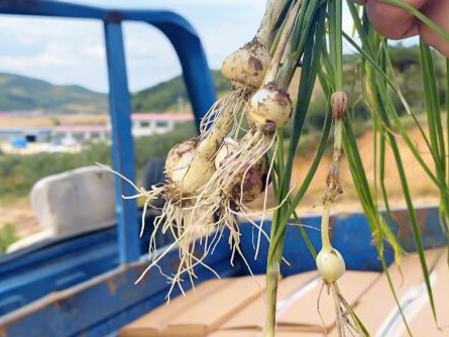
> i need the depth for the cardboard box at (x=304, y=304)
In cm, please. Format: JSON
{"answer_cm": 305.6}
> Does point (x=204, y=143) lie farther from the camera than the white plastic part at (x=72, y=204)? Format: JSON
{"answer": false}
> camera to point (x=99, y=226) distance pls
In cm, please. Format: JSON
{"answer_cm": 363.2}
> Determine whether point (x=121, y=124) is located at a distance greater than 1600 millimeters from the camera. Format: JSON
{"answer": true}
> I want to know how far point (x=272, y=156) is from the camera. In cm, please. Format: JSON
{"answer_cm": 167.8}
